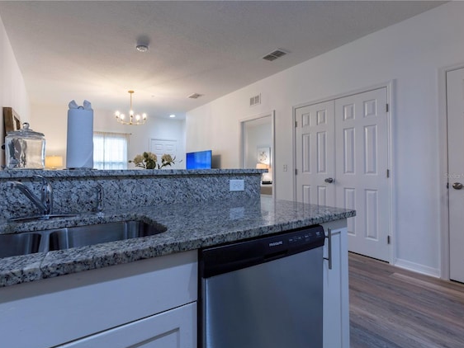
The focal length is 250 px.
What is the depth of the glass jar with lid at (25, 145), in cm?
125.9
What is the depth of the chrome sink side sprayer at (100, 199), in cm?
122.9
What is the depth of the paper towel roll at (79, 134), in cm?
122.9
